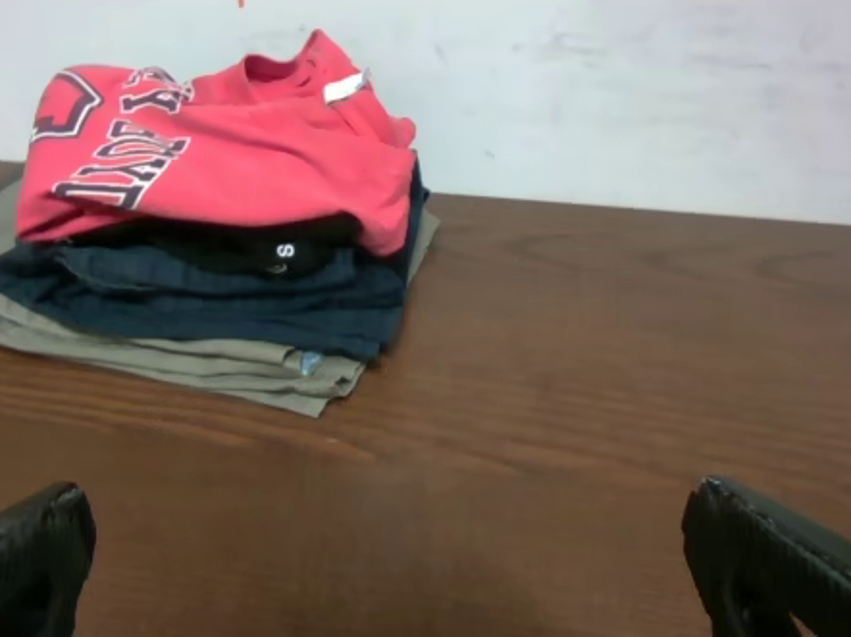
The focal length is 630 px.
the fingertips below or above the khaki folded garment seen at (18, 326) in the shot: Below
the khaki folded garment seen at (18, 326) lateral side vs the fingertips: Left
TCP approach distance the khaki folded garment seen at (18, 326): 25.0cm
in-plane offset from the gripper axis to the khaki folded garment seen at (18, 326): Left by 22.1cm, down by 10.8cm
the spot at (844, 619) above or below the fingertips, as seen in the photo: Below
